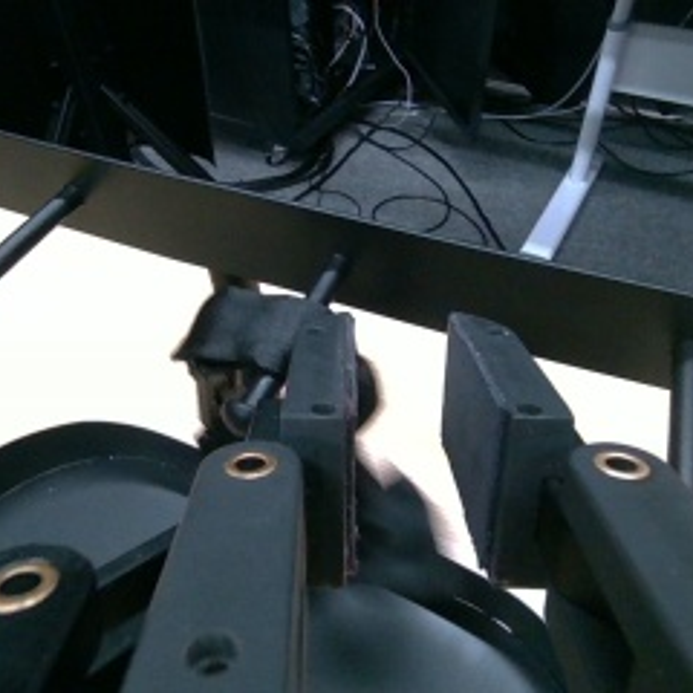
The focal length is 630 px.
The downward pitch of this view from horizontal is 47 deg.
